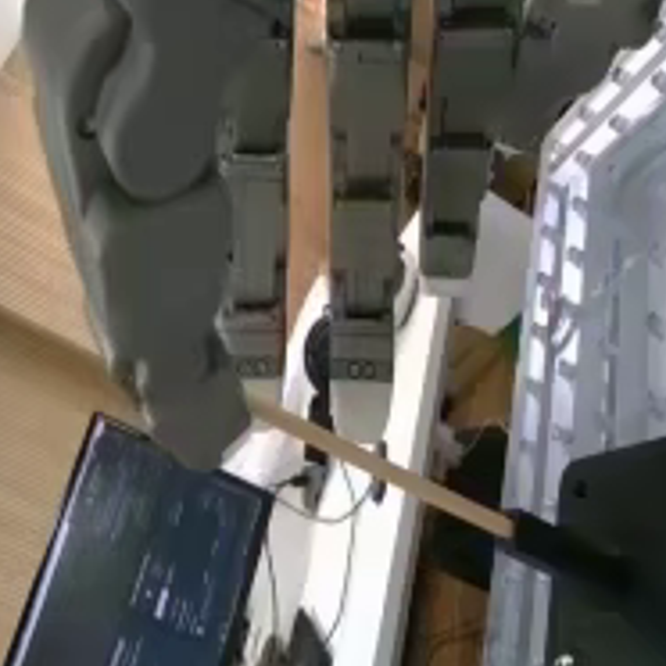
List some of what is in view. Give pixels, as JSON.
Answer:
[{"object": "wooden chopstick", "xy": [413, 485]}]

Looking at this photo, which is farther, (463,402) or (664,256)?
(463,402)

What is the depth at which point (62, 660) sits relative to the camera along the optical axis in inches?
30.11

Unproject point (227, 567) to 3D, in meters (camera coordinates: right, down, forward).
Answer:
(-0.174, 0.291, 0.812)

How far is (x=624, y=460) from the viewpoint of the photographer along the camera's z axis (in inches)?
6.96

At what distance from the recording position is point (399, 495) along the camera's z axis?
0.56 m

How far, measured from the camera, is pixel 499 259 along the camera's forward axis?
2.297 feet

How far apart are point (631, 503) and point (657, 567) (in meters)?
0.02

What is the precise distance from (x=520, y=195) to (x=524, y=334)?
6.734ft

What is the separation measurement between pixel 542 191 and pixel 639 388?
0.13m

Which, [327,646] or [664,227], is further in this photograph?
[327,646]

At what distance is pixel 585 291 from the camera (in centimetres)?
24.8

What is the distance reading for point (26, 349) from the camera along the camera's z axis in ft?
7.90

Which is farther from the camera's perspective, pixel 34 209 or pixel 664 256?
pixel 34 209

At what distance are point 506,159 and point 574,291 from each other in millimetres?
1926

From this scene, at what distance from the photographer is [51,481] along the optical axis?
2.32 m

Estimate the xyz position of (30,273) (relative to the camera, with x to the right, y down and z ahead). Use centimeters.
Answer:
(-142.9, -21.1, 231.3)

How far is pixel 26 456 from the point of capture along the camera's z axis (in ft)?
7.57
